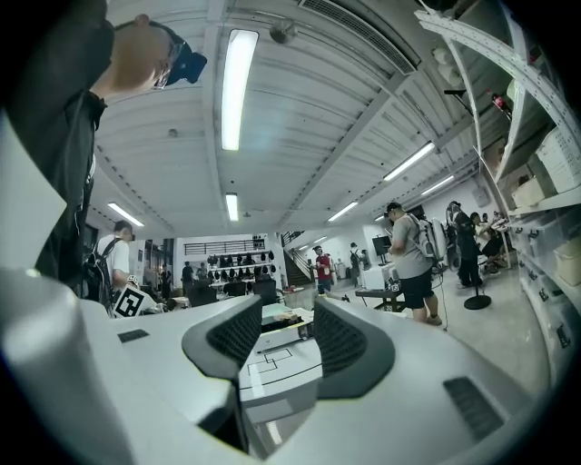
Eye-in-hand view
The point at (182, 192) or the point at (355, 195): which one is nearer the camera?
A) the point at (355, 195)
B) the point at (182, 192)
B)
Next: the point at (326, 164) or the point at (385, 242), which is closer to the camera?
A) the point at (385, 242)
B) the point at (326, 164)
B)
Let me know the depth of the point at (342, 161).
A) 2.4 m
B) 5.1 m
A)
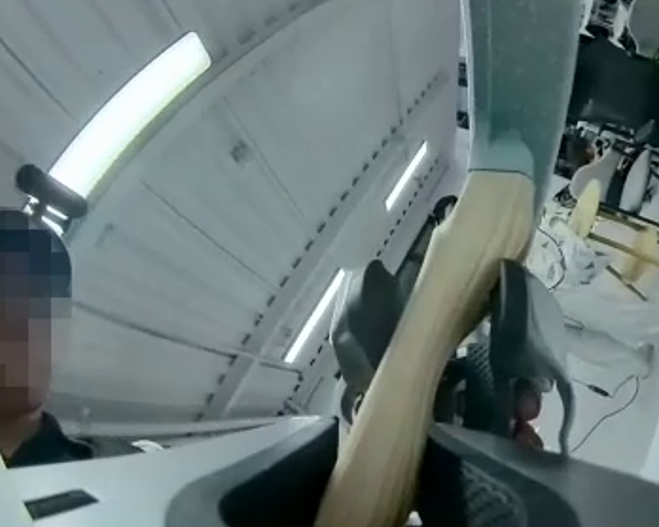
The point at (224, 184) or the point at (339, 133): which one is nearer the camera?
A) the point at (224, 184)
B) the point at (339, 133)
A)
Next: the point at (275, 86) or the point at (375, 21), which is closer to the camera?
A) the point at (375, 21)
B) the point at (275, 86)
B)
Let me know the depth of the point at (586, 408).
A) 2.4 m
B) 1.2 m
B)
